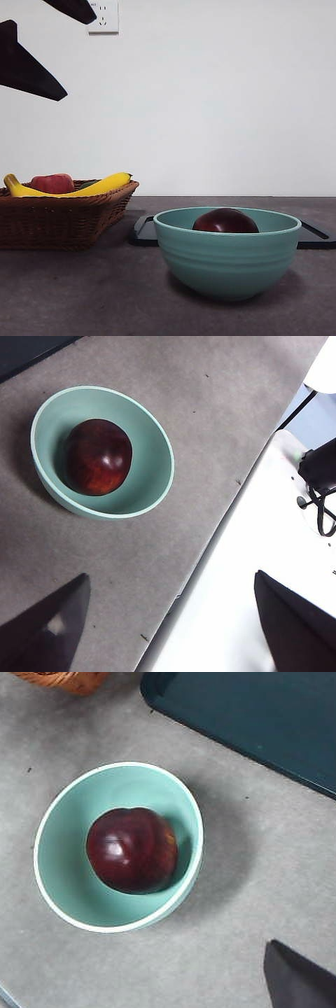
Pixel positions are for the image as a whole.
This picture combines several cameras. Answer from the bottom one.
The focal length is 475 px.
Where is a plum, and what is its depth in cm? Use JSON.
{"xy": [132, 849], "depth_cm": 30.4}
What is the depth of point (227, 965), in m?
0.318
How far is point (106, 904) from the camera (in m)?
0.348
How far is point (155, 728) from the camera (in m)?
0.404
